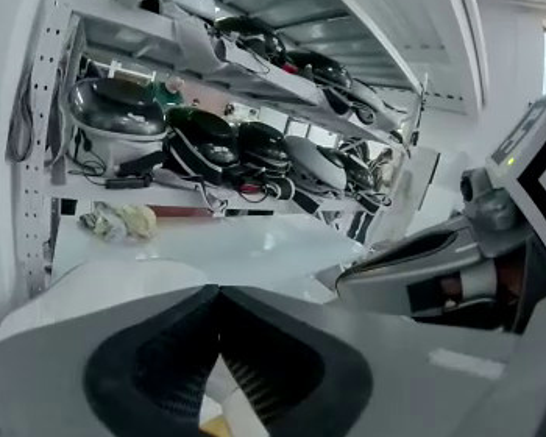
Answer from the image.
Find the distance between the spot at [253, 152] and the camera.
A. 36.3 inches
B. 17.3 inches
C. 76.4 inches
A
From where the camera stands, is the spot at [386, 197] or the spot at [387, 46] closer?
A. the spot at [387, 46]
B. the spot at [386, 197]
A
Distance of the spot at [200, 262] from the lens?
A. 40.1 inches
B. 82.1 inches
A
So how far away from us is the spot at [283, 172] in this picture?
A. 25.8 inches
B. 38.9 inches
B
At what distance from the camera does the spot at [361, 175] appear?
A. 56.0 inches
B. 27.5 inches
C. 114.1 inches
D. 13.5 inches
A
